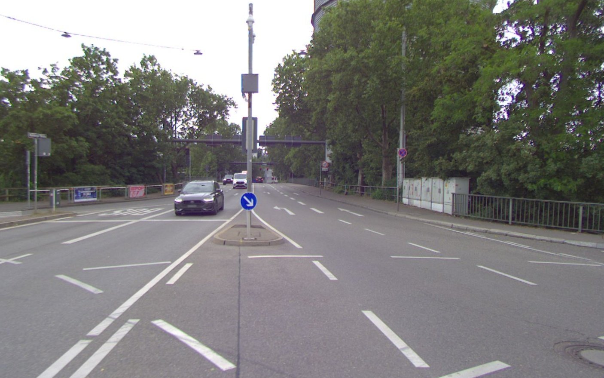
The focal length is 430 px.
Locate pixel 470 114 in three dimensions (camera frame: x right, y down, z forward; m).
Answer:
(7.81, -3.38, 20.99)

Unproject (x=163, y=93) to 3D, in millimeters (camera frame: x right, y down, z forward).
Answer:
(-14103, -9335, 41935)

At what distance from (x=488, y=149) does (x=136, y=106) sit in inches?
1210

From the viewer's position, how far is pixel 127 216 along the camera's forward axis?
1605 centimetres

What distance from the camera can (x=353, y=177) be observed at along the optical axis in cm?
3992

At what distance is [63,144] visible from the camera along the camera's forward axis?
27.0m

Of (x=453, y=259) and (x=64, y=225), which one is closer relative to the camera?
(x=453, y=259)

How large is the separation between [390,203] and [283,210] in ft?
24.5

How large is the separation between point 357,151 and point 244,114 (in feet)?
85.0

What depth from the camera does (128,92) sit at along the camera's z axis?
124 ft

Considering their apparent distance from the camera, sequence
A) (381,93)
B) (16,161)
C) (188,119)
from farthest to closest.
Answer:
(188,119), (16,161), (381,93)

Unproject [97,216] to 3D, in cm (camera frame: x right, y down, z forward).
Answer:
(-820, 107, 1635)

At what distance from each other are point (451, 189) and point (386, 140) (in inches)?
443

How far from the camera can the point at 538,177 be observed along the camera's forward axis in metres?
16.4

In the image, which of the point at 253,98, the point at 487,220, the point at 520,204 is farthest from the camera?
the point at 520,204

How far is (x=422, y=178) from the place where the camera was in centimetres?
2385

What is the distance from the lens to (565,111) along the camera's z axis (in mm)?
19403

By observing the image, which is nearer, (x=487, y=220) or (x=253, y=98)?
(x=253, y=98)

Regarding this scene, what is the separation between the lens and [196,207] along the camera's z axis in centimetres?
1747

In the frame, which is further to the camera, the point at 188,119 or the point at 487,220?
the point at 188,119

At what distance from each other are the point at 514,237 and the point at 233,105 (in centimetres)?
4054

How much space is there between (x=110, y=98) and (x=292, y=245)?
35.3m

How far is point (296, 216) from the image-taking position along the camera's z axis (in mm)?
17186
